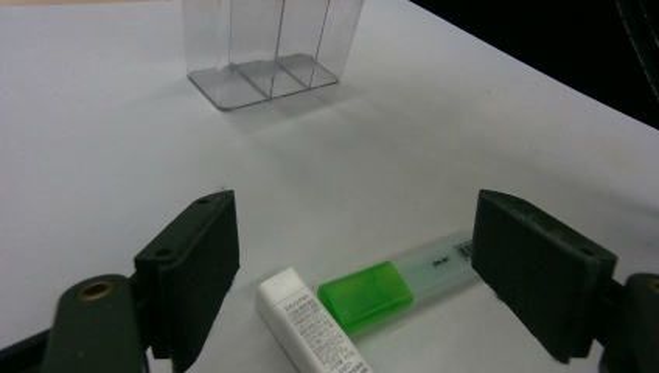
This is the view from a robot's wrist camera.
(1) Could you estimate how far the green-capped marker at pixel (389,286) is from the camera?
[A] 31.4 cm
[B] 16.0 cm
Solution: [B]
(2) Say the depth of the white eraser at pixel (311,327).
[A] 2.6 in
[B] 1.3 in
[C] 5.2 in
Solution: [C]
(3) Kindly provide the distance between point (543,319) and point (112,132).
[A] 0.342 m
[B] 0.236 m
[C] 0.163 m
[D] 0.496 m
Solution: [B]
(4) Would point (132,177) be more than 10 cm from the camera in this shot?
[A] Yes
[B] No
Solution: [A]
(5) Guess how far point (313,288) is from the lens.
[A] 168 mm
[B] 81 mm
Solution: [A]
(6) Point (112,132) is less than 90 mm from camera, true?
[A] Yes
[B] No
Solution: [B]
